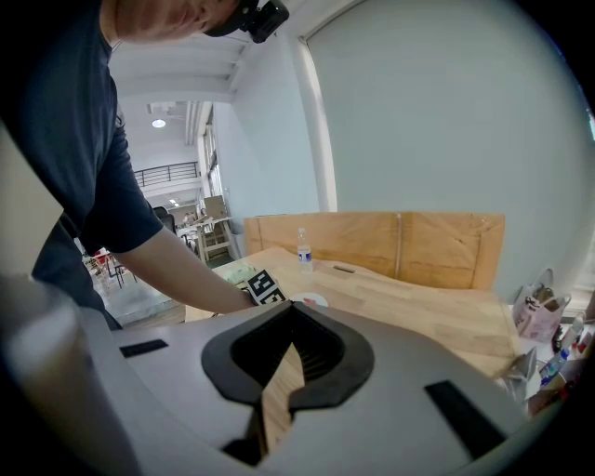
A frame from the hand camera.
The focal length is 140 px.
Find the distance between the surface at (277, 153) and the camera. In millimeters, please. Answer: 1002 millimeters
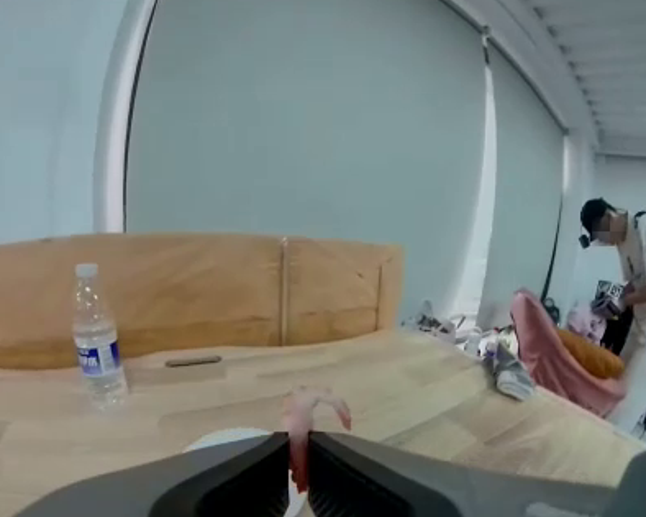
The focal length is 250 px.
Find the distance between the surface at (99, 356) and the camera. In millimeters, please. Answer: 254 millimeters
